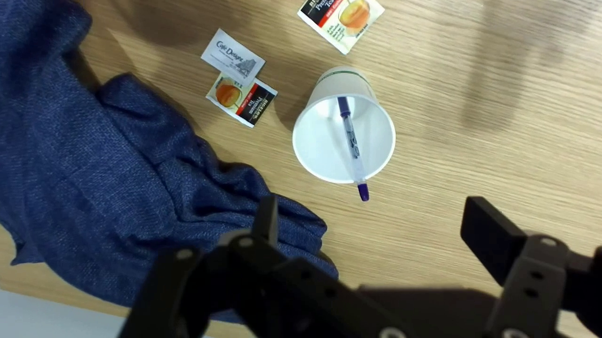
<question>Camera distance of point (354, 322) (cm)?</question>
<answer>The depth is 7.3 cm.</answer>
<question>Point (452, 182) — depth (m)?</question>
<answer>Depth: 0.435 m.</answer>
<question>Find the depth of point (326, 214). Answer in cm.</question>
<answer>It's 48.1 cm away.</answer>
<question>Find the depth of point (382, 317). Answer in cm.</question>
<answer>7.4 cm or so.</answer>
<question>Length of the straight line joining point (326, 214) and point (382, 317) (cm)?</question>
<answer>40.8 cm or so.</answer>
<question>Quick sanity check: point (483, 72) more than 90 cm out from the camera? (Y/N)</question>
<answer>N</answer>
